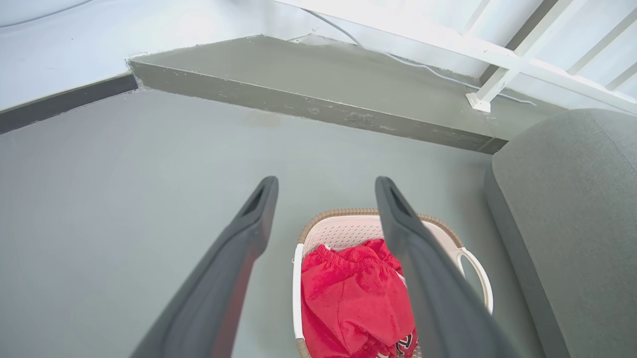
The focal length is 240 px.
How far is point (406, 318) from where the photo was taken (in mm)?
342

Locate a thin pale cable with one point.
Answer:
[423,66]

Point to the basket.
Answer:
(344, 230)

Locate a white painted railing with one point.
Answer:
(502, 59)

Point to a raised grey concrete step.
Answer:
[308, 74]

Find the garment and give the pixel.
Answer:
[348, 298]
